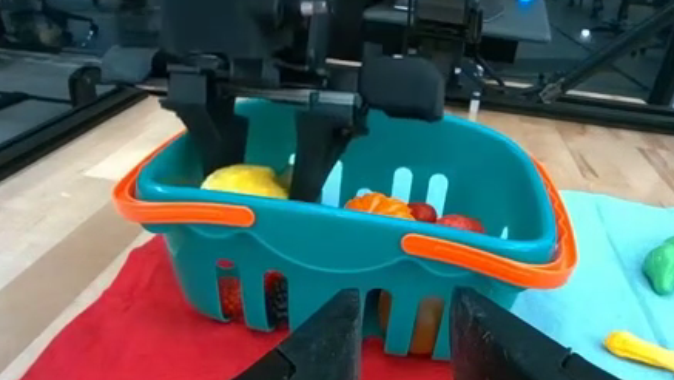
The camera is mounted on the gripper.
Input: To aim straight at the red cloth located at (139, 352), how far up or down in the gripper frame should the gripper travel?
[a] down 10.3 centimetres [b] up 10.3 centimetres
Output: [a]
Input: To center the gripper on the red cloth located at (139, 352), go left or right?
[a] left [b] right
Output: [a]
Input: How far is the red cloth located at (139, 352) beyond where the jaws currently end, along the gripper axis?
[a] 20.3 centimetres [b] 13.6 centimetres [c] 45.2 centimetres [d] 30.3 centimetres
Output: [b]
